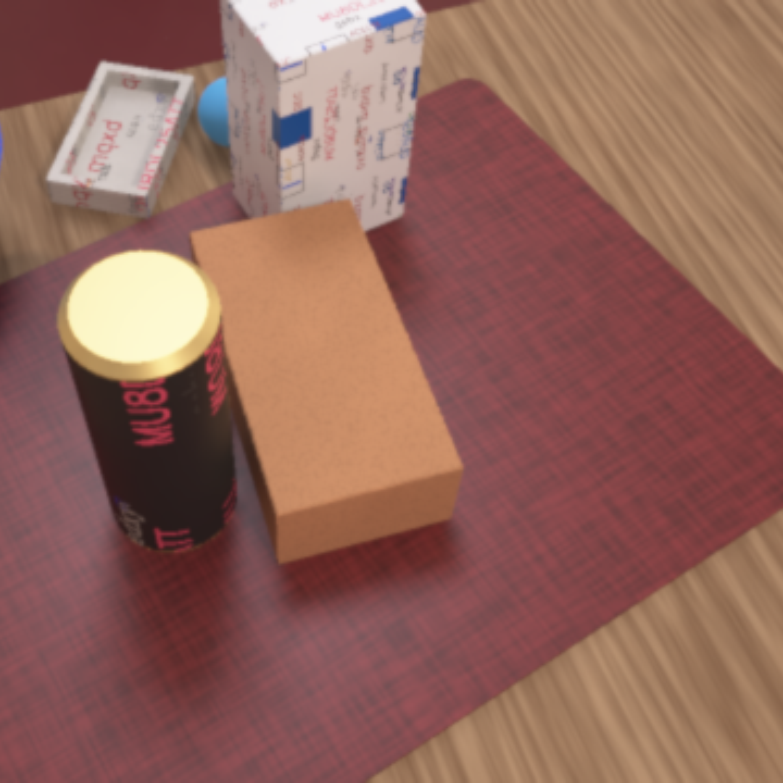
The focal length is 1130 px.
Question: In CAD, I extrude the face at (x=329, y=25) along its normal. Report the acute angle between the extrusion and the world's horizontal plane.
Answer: 90 deg.

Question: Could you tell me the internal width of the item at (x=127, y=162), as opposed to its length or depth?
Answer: 4 cm.

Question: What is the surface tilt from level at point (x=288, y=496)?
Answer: 1 deg.

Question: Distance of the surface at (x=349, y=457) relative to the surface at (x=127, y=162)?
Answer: 23 cm.

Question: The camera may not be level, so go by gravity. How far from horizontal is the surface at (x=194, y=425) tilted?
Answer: 90 deg.

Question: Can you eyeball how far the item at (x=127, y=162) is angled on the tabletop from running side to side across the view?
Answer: 80 deg.

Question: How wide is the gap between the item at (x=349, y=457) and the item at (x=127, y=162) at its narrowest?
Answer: 5 cm.

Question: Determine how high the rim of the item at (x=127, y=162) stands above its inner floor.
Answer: 1 cm.

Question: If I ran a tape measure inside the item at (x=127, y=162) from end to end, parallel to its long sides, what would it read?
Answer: 8 cm.

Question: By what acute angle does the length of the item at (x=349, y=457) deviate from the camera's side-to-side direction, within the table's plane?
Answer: 71 deg.

